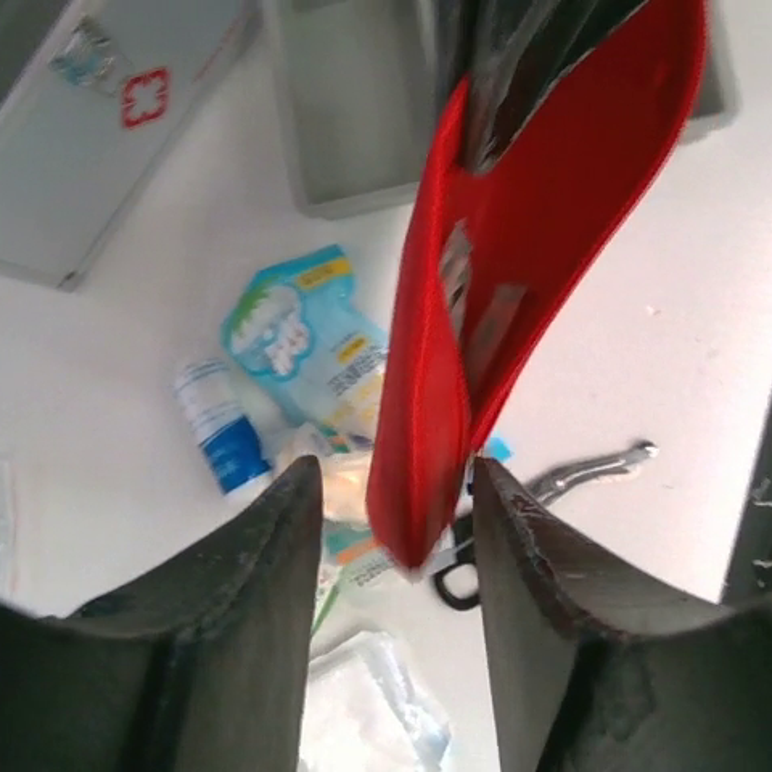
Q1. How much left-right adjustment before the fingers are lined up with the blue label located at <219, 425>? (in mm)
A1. 102 mm left

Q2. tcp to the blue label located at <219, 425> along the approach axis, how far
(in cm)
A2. 15.1 cm

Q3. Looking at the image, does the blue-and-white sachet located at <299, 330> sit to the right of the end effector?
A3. no

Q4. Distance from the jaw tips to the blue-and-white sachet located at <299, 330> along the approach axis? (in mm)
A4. 193 mm

